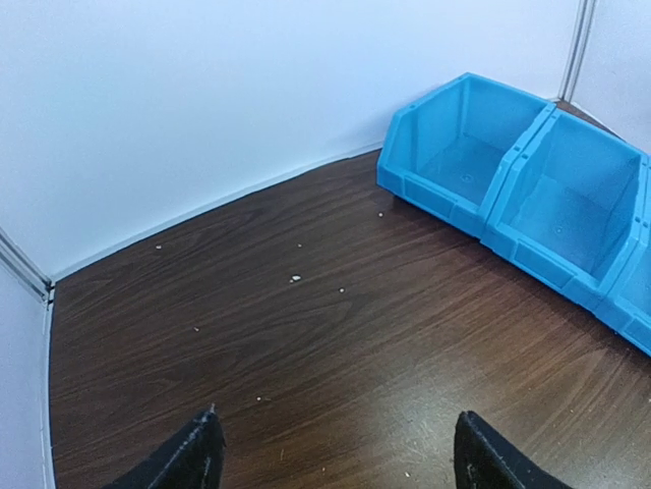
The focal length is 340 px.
Has the spot at (250, 197) got more than 100 cm of space between it and the camera?
No.
Which of the spot at (295, 241) or the spot at (449, 320) is the shorter distance from the camera?
The spot at (449, 320).
Is the spot at (132, 385) in excess of 60 cm from the lens?
No.
Is the distance from the camera to the spot at (363, 411) greater than the distance to the spot at (271, 165)?
No.
In this picture, how far from the camera is the spot at (53, 389) in centimeters?
30.9 cm.
Can you measure the spot at (132, 385) to the spot at (53, 389) in centimeters?
13.6 cm.
